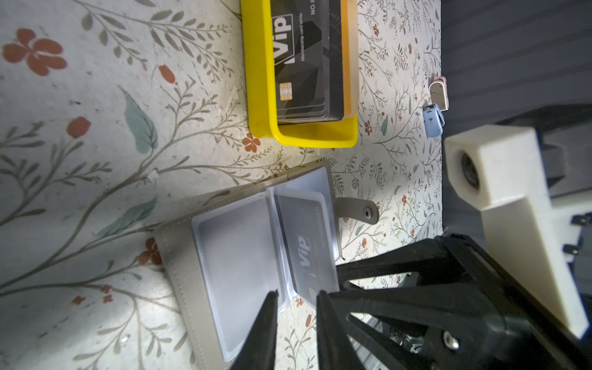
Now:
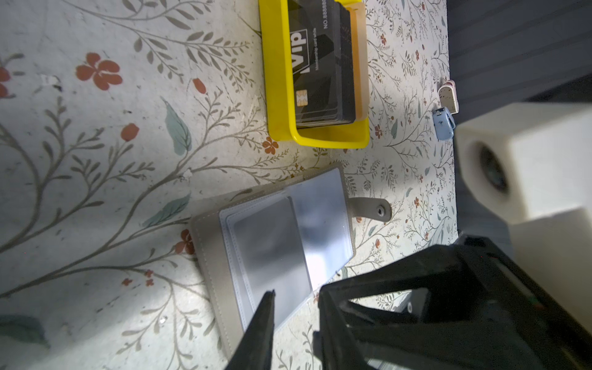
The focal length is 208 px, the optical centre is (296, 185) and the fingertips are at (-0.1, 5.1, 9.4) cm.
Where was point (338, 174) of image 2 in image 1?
[325, 173]
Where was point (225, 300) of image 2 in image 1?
[198, 312]
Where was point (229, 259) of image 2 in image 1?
[202, 267]
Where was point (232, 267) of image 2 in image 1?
[207, 275]
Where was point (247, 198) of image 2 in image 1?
[224, 201]
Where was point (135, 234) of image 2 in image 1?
[88, 245]
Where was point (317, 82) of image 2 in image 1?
[303, 74]
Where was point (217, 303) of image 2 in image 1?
[189, 316]
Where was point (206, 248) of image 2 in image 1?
[175, 258]
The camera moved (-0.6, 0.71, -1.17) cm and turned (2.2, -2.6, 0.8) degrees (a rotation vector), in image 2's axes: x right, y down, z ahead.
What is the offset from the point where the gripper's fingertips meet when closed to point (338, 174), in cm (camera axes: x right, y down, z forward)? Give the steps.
Match in image 1: (325, 173)
Lens distortion: small
Without the rotation = (325, 173) rotated by (-2.2, 2.6, -0.8) degrees = (335, 180)
Disparity in y = 180 - 174 = 6 px, too small to triangulate
Estimated depth ~ 21.0 cm
Right of the camera = (x - centre x) * depth / focal length = (338 - 296) * 21.0 / 208 = 4.2 cm
Down from the camera = (y - centre y) * depth / focal length = (174 - 185) * 21.0 / 208 = -1.1 cm
Offset = (right, down, depth) - fingertips = (4.2, -1.1, 21.0) - (-0.1, 5.1, 9.4) = (4.3, -6.2, 11.6) cm
Is that point where the fingertips would close? no
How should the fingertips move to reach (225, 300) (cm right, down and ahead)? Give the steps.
Match in image 1: (198, 312)
Lens distortion: small
Without the rotation = (198, 312) rotated by (-2.2, 2.6, -0.8) degrees = (209, 322)
Disparity in y = 322 - 300 = 22 px
Pixels from centre = 322 - 185 = 137 px
Depth = (focal length * move down - pixels from centre * move ahead) / disparity = (208 * 0.71 - 137 * (-1.17)) / 22 = (147.68 - (-160.29)) / 22 = 307.97 / 22 = 14.0 cm
Right of the camera ~ -4.8 cm
Down from the camera ~ 7.3 cm
Offset = (right, down, depth) - fingertips = (-4.8, 7.3, 14.0) - (-0.1, 5.1, 9.4) = (-4.7, 2.2, 4.6) cm
Is that point where the fingertips would close? no
